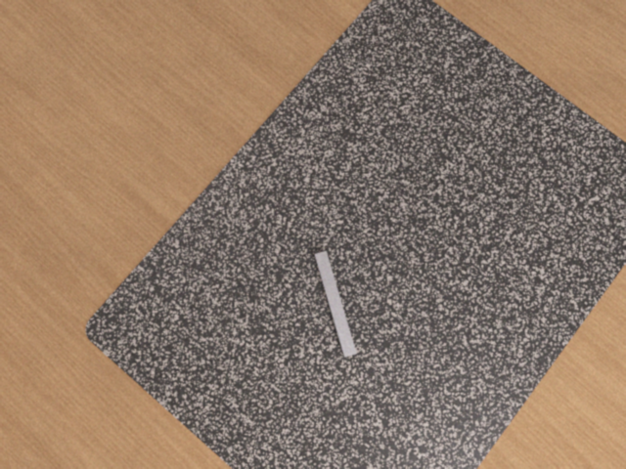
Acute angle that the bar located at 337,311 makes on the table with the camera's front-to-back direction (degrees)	17°
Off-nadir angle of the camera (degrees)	8°
